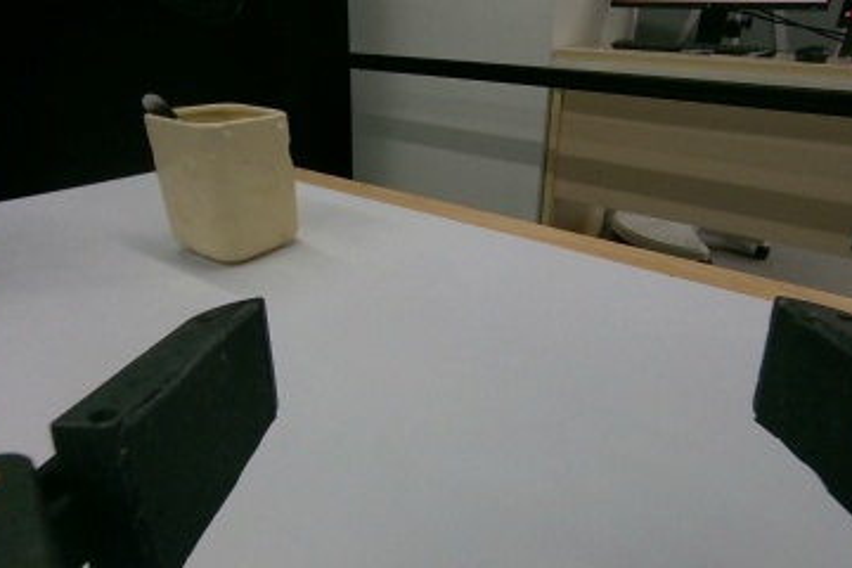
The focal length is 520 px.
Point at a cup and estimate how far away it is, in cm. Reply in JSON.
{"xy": [221, 147], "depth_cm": 35.9}
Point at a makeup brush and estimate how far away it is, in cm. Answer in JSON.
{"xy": [155, 105], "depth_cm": 38.0}
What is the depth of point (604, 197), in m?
1.521
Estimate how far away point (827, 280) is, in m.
1.815
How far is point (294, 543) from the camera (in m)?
0.190
